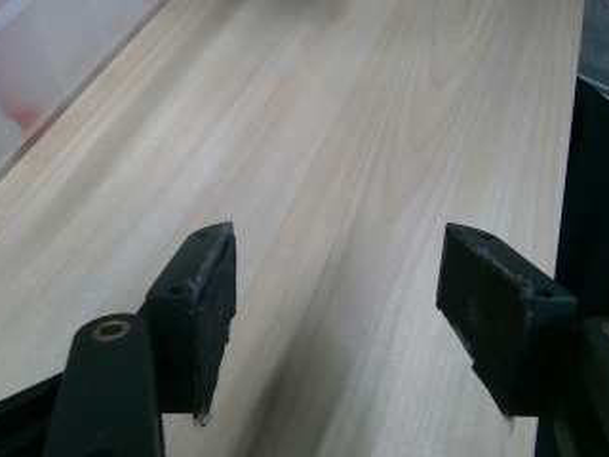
Question: Which lies at the greater depth: point (535, 214) or point (90, 393)?
Answer: point (535, 214)

Question: what is distance of point (75, 101) to the camera
I need it in mm. Roughly is fine.
Answer: 164

Question: Which has more distance from the camera: point (278, 282) or point (606, 238)?
Answer: point (606, 238)

Question: Now find how far point (596, 410) is from point (90, 393). I need it in mm. Roughly is fine.
Answer: 73

Question: how far point (535, 214) from point (75, 101)
I need it in mm. Roughly is fine.
Answer: 196

